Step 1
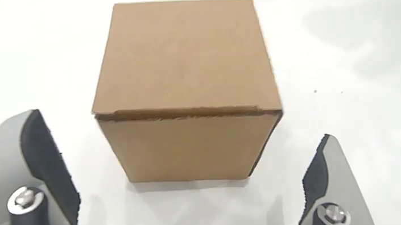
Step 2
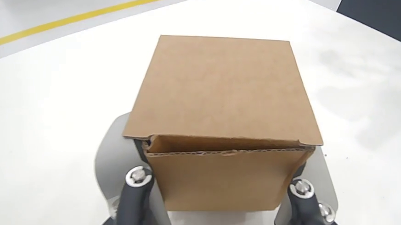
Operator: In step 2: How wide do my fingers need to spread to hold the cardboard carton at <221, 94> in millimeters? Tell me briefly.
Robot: Somewhere near 88 mm.
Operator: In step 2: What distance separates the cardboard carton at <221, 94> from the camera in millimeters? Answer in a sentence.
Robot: Its depth is about 111 mm.
